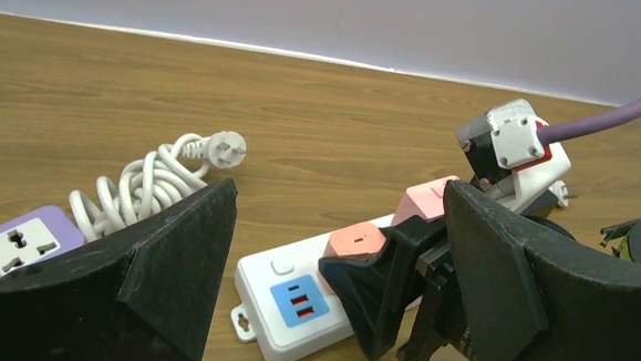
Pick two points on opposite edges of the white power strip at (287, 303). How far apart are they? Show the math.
Actual size ≈ 7.7 cm
Edges: (272, 249), (303, 357)
Apparent size = √((303 − 272)² + (357 − 249)²) = 112 px
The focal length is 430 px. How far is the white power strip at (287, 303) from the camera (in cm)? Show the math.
Distance = focal length × actual size ÷ apparent size = 430 × 7.7 ÷ 112 = 29.6 cm
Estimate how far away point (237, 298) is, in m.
0.329
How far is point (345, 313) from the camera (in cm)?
27.9
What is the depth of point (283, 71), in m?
0.606
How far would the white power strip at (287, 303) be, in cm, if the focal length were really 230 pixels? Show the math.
Distance = focal length × actual size ÷ apparent size = 230 × 7.7 ÷ 112 = 15.8 cm
